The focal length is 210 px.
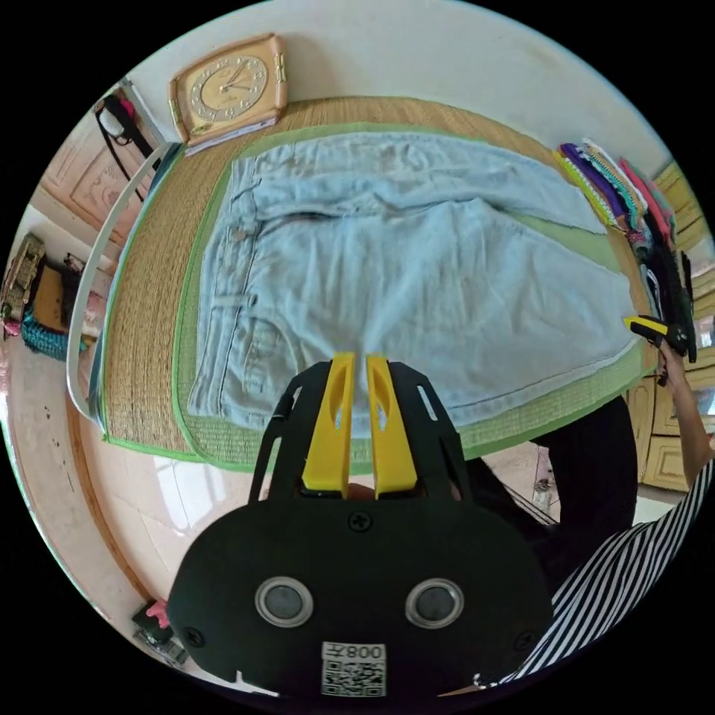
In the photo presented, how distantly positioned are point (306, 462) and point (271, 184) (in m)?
0.403

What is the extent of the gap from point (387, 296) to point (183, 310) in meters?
0.334

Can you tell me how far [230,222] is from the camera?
0.883ft

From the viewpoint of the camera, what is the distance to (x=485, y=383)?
0.813 feet

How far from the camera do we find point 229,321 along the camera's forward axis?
254mm

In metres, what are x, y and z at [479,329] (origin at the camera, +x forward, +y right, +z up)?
(0.254, 0.158, 0.045)

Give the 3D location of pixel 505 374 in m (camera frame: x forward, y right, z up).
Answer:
(0.250, 0.199, -0.015)

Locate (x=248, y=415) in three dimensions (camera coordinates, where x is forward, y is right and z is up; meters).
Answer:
(0.237, -0.145, -0.067)

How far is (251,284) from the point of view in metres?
0.259

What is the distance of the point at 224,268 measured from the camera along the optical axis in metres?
0.264

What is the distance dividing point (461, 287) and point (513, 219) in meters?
0.221

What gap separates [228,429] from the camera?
249 mm

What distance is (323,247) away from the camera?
26.7 centimetres

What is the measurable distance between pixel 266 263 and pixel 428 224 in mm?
248

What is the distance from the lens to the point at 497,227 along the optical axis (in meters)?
0.258

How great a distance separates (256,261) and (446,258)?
0.908 feet

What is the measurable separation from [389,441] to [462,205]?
358 mm

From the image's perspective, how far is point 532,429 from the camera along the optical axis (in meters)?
0.245
